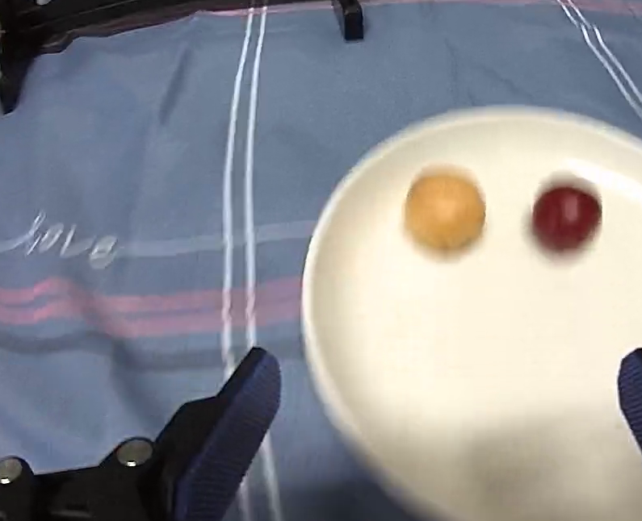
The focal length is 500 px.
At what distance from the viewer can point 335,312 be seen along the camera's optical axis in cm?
22.6

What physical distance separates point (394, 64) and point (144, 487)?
364 millimetres

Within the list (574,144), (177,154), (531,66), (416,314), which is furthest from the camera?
(531,66)

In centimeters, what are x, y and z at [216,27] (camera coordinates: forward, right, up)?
(42.0, -10.7, 21.1)

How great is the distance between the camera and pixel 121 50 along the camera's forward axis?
0.40 meters

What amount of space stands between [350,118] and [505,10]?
21.0 centimetres

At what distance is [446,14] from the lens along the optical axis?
1.325 ft

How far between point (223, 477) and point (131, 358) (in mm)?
169

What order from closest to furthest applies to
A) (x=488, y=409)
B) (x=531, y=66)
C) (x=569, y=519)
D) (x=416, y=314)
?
(x=569, y=519), (x=488, y=409), (x=416, y=314), (x=531, y=66)

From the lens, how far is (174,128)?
33.1cm

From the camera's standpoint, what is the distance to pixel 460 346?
22.9 cm

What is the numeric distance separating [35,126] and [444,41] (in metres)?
0.36

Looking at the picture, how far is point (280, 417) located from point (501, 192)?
0.18 metres

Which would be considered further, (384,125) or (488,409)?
(384,125)

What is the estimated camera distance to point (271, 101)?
0.35m

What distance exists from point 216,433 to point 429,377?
0.489ft

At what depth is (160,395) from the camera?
229 mm

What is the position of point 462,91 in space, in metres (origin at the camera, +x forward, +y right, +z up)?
(0.341, 0.101, 0.126)

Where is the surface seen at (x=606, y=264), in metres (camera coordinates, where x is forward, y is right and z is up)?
(0.244, 0.158, -0.005)

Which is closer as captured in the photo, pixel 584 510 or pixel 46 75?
pixel 584 510

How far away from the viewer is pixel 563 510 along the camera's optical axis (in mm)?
173

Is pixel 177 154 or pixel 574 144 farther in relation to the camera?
pixel 177 154

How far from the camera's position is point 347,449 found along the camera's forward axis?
0.691 ft
